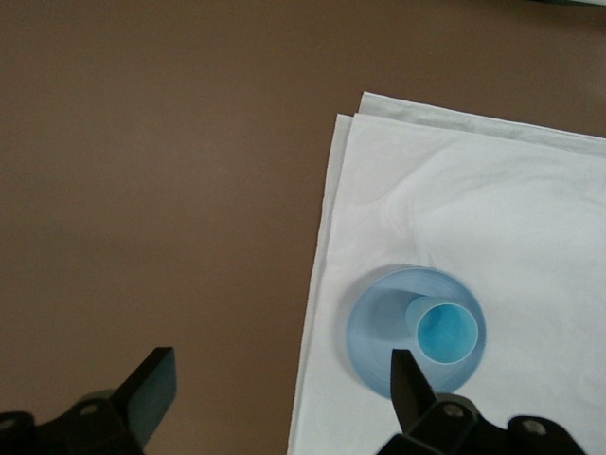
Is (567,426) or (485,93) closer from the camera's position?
(485,93)

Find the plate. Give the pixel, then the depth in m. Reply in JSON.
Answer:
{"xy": [377, 332], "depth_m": 0.519}

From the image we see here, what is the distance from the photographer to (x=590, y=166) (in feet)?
1.644

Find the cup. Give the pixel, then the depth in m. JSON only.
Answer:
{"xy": [447, 332], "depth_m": 0.492}

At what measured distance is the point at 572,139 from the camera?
498 millimetres

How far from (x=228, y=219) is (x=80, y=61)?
297 millimetres

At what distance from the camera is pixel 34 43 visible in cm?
49.9

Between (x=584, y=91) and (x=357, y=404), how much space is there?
53.5cm

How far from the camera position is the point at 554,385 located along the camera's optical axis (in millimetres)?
528

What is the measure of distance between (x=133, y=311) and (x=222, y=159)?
0.829 ft

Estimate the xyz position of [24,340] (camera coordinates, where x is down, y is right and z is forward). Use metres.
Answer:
(0.160, -0.413, 0.533)

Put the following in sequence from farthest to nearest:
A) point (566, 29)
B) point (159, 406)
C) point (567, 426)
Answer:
1. point (567, 426)
2. point (566, 29)
3. point (159, 406)

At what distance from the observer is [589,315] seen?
0.519 m

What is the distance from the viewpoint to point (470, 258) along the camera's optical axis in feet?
1.691

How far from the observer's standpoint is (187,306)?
526 mm

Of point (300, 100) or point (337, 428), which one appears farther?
point (337, 428)

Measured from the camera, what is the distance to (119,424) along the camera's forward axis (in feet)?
0.320

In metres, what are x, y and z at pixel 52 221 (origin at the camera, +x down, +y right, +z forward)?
(-0.015, -0.362, 0.519)
